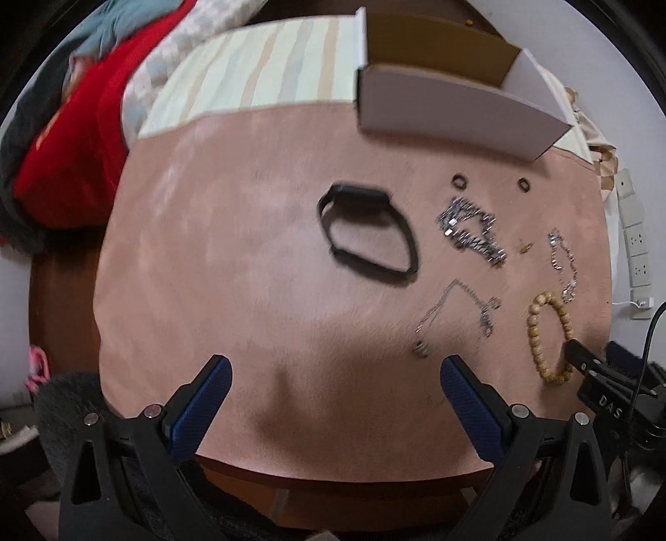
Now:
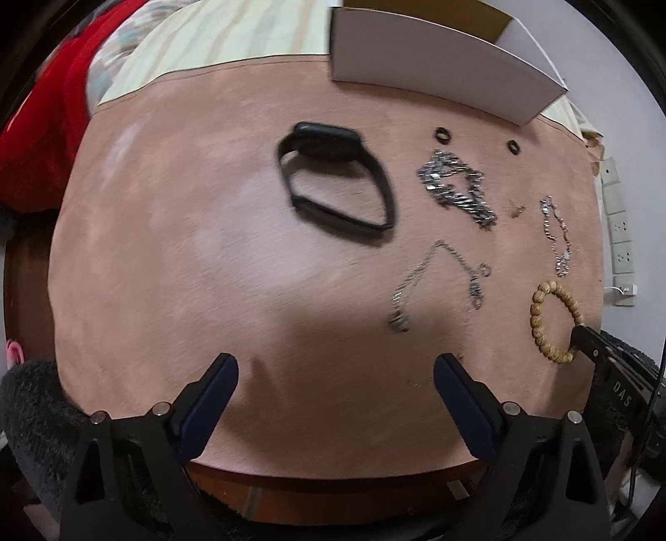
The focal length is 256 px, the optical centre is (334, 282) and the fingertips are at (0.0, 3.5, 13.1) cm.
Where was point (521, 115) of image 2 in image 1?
[532, 152]
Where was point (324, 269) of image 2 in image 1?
[358, 306]
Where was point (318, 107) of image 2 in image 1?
[349, 158]
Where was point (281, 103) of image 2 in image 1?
[315, 152]
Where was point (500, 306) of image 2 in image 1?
[508, 333]
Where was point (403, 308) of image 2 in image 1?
[424, 338]
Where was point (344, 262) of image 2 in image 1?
[375, 300]
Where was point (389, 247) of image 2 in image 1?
[413, 287]
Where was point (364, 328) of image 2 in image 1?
[391, 355]
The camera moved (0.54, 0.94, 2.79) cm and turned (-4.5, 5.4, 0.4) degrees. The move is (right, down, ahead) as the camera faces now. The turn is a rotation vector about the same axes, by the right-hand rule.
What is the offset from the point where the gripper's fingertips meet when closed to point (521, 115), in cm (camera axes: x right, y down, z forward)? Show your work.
Match in image 1: (532, 152)
Lens distortion: too large to triangulate
Estimated depth ≈ 14.0 cm
Right of the camera ≈ 16.2 cm
Down from the camera ≈ -14.5 cm
Offset = (right, down, depth) - fingertips = (16.2, -14.5, 14.0) - (0.0, 3.5, 13.1) = (16.2, -18.0, 0.9) cm
Would the fingertips close on that exact spot? no
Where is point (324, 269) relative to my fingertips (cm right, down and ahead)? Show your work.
Match in image 1: (358, 306)
Lens distortion: small
With the camera's turn undone = (358, 306) rotated by (4.5, -5.4, -0.4) degrees = (334, 286)
Disparity in y = 286 - 269 = 17 px
Pixels from centre = 286 - 282 = 4 px
Depth = (focal length · move down - pixels from centre · move ahead) / disparity = (256 · 0.94 - 4 · 2.79) / 17 = (240.64 - 11.16) / 17 = 229.48 / 17 = 13.5 cm
Right of the camera = (x - centre x) · depth / focal length = (324 - 334) · 13.5 / 256 = -0.5 cm
Down from the camera = (y - centre y) · depth / focal length = (269 - 282) · 13.5 / 256 = -0.7 cm
Offset = (right, down, depth) - fingertips = (-0.5, -0.7, 13.5) - (0.0, 3.5, 13.1) = (-0.5, -4.2, 0.4) cm
Would the fingertips close on that exact spot? no
